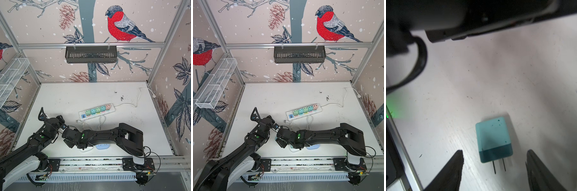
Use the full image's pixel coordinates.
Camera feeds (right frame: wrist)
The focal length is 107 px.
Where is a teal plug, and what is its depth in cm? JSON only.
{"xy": [491, 134], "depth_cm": 13.3}
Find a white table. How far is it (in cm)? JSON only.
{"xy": [508, 74], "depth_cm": 17.9}
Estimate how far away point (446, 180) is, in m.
0.06
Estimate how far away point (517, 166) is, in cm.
14.5
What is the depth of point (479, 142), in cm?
13.2
